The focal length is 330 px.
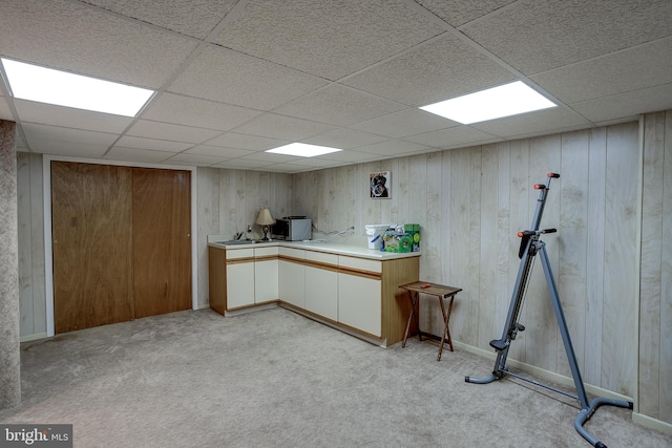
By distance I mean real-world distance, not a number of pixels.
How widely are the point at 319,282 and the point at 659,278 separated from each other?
3.21 metres

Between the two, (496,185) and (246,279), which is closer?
(496,185)

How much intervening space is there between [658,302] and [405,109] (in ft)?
6.99

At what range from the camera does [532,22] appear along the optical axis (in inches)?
46.0

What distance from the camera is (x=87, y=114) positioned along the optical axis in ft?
7.39

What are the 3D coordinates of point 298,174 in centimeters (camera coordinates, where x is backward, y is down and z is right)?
(-583, -86, -65)

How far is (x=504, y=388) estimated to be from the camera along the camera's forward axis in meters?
2.77

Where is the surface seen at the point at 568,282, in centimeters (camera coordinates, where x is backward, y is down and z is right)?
(-281, 49, 195)

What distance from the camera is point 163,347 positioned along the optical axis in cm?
358

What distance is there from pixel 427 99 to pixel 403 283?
90.4 inches

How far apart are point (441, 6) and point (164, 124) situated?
7.13 ft

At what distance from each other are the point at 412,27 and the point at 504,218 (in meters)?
2.51

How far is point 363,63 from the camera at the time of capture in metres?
1.50

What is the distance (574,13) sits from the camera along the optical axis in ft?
3.64

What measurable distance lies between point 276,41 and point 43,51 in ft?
3.18

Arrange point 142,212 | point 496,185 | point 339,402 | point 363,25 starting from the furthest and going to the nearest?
point 142,212
point 496,185
point 339,402
point 363,25

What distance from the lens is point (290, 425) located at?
228 centimetres

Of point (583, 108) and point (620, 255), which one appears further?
point (620, 255)

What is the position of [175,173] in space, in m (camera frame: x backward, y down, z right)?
(-4.79, -0.72, -2.29)

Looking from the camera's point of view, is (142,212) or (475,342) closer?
(475,342)

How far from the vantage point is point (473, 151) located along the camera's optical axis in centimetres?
344

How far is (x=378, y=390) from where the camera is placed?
2.72m

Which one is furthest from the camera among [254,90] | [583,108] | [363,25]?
[583,108]
